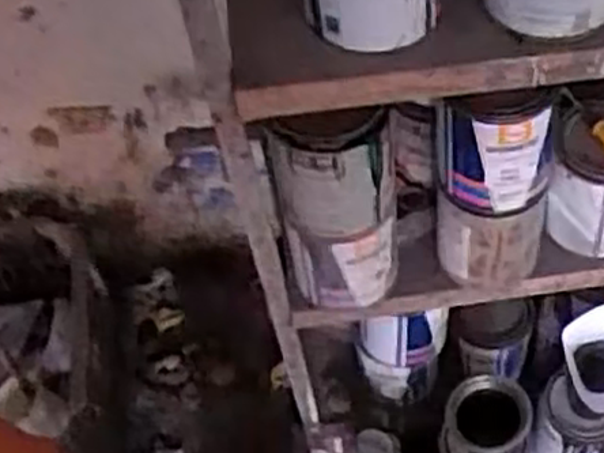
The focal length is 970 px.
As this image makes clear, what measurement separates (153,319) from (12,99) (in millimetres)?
470

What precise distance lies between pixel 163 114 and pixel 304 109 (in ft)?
1.77

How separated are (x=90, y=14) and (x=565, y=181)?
1.816ft

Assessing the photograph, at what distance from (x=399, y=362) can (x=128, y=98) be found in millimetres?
469

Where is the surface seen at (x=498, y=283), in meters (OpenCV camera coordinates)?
(0.206, 0.060, 1.007)

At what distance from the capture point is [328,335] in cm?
138.0

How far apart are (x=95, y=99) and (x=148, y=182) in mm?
185

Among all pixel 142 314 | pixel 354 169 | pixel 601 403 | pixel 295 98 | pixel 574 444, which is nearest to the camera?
pixel 295 98

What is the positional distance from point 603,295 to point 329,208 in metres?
0.38

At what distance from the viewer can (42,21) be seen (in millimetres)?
1124

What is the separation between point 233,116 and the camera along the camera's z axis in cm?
78.2

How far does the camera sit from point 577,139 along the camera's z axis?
3.201ft

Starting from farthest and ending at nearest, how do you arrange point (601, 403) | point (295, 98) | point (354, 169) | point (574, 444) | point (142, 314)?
point (142, 314), point (574, 444), point (601, 403), point (354, 169), point (295, 98)

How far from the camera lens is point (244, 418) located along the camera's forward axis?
148.5 cm

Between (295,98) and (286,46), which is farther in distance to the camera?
(286,46)

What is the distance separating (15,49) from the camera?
1.16 meters

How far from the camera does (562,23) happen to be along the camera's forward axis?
0.75 metres

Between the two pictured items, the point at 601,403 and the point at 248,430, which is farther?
the point at 248,430

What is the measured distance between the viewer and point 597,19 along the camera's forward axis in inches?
29.26

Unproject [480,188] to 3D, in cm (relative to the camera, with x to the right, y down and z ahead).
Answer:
(16.7, -3.6, 89.7)

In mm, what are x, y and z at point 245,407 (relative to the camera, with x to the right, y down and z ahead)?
(-84, 274, 1493)

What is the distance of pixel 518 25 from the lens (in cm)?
75.8

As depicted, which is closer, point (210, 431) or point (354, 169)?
point (354, 169)
